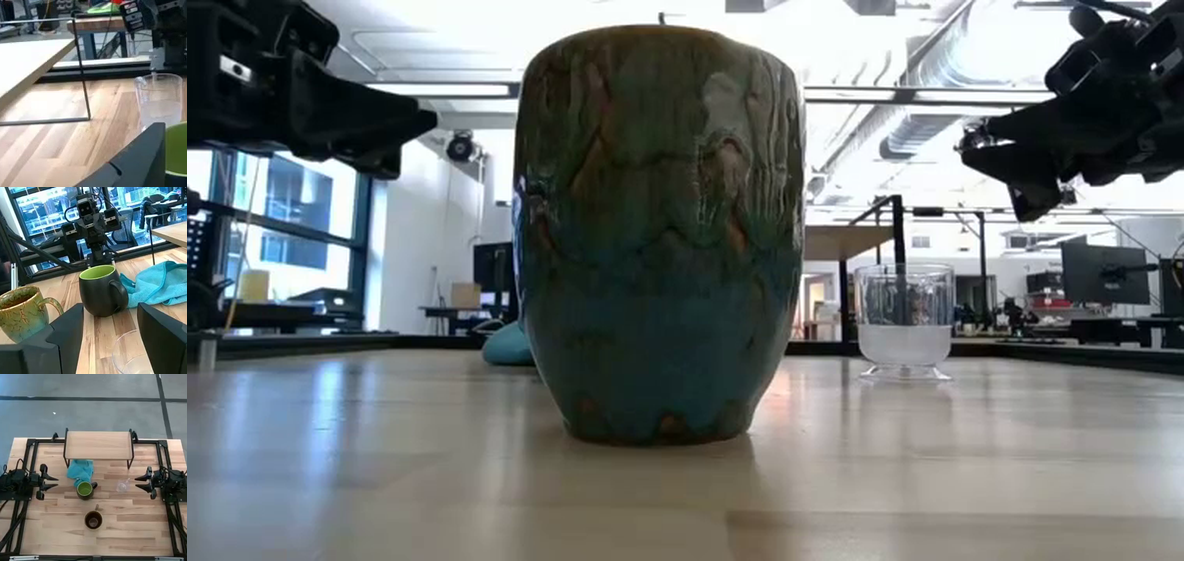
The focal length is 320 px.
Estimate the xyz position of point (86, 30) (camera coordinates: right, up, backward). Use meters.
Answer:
(-0.030, 0.337, -1.756)

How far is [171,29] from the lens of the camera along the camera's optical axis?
2.374 feet

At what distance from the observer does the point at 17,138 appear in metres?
0.563

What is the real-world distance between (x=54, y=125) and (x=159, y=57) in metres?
0.344

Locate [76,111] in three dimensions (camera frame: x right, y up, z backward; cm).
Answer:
(-2.8, -3.3, -63.3)

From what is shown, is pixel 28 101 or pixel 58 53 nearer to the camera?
pixel 58 53

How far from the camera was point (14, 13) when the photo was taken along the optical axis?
5376 mm

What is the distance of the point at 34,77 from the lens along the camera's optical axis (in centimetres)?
39.0

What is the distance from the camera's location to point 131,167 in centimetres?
7.3

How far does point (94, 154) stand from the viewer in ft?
1.571

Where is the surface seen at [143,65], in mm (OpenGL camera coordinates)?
(128, 70, -810)

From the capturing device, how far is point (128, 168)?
0.072m

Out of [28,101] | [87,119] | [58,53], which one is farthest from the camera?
[28,101]

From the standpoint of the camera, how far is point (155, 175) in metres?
0.076

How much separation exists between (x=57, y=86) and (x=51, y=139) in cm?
26.6

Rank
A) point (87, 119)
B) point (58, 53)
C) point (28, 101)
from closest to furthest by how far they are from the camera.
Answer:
1. point (58, 53)
2. point (87, 119)
3. point (28, 101)

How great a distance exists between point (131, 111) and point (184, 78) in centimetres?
19.7

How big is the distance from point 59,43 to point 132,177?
1.528 ft

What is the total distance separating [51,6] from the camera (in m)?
5.243

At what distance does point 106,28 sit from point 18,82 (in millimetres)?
1418

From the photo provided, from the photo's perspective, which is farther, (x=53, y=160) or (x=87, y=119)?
(x=87, y=119)

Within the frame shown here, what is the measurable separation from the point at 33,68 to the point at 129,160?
33.7 cm
